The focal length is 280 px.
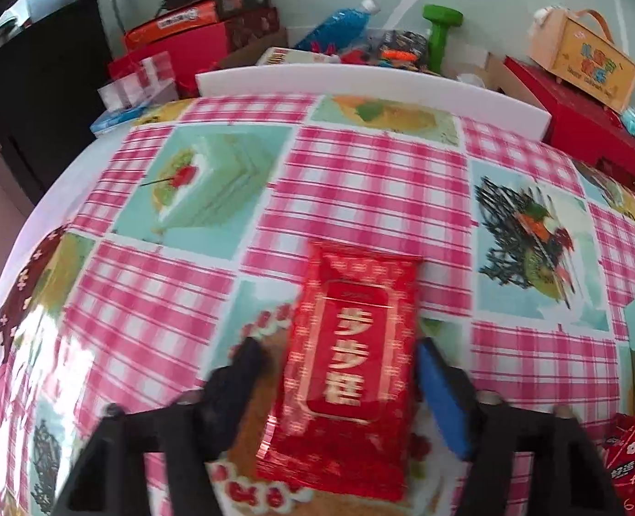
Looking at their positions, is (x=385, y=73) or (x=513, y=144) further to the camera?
(x=385, y=73)

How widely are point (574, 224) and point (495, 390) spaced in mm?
152

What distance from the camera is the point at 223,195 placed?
17.9 centimetres

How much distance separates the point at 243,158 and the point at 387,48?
15.33 inches

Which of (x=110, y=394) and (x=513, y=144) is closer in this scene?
(x=110, y=394)

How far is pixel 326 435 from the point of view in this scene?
0.087 meters

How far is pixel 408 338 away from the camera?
104 mm

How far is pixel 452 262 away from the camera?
0.141 m

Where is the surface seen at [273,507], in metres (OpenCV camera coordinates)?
(-0.021, 0.102, 0.082)

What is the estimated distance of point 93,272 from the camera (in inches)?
6.15

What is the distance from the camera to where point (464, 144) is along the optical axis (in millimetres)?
190

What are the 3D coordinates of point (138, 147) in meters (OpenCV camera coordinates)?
(-0.178, -0.110, 0.222)

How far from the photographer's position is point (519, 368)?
4.16 inches

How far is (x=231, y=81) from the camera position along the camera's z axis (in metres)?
0.286

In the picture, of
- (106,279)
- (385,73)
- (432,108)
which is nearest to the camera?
(106,279)

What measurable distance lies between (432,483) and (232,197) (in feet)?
0.633

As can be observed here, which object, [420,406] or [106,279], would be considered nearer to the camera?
[420,406]

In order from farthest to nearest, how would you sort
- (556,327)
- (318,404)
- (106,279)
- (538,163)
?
1. (538,163)
2. (106,279)
3. (556,327)
4. (318,404)

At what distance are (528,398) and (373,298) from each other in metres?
0.095

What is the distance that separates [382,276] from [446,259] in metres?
0.047

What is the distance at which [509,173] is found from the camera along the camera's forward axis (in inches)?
6.83

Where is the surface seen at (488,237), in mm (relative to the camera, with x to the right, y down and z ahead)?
(103, -14, 148)

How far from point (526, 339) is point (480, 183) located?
4.39 inches
